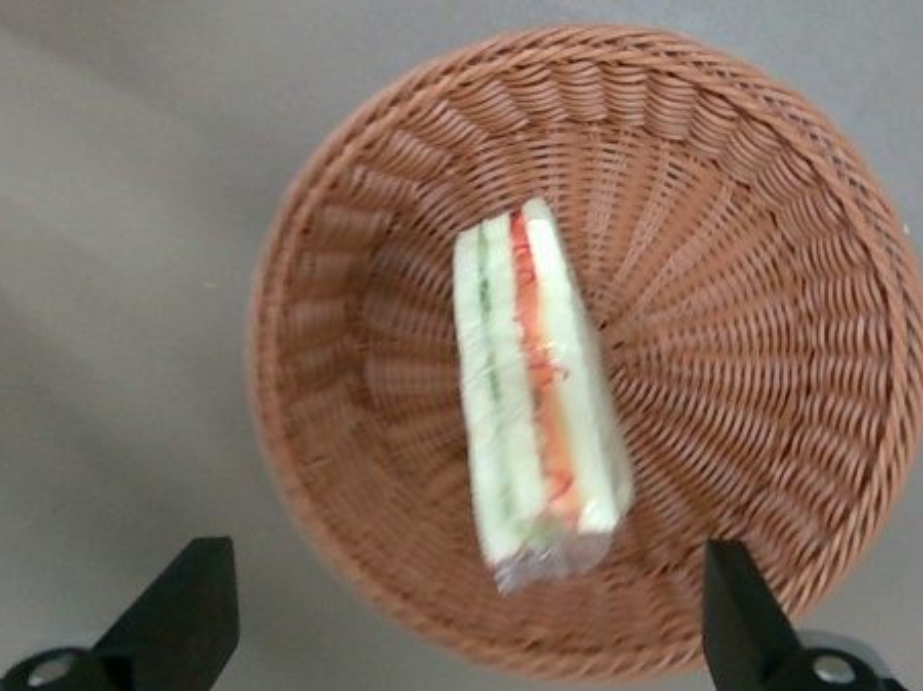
Prompt: Before grasping the reddish-brown wicker basket seen at (776, 310), does the gripper need to go left? (yes/no)
Response: no

Prompt: Before grasping the sandwich seen at (534, 400), does the gripper need to go left? (yes/no)
Response: no

Prompt: Which direction along the image's vertical axis must the gripper shift to point at the reddish-brown wicker basket seen at (776, 310)? Reply in plain English.
Response: From the wrist cam's viewpoint, getting the tool on the reddish-brown wicker basket seen at (776, 310) means going up.

